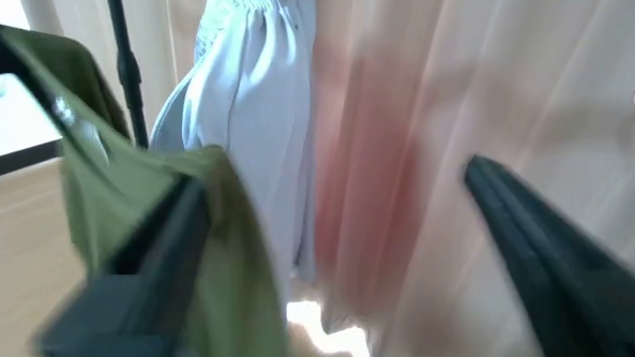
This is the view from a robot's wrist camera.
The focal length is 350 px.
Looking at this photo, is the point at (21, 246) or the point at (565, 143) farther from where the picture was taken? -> The point at (21, 246)
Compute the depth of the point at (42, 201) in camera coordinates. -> 1.308 m
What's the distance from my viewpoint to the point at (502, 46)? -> 0.430 m
